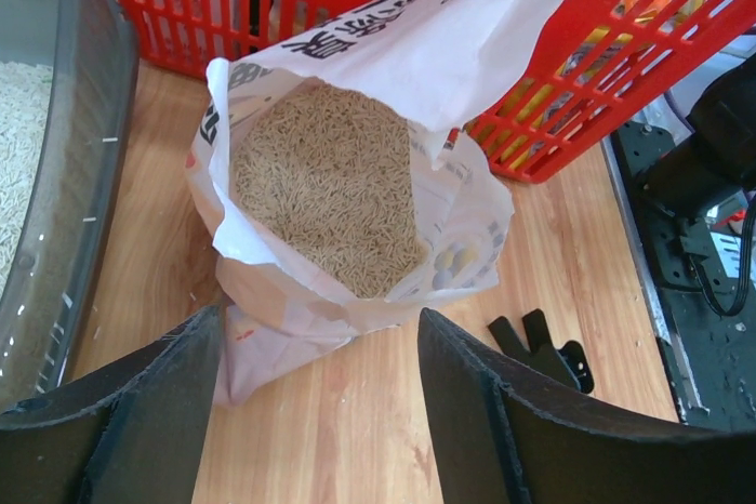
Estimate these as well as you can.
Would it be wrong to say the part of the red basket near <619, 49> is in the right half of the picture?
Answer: No
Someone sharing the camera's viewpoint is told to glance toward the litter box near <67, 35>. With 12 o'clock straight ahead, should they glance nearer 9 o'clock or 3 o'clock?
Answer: 9 o'clock
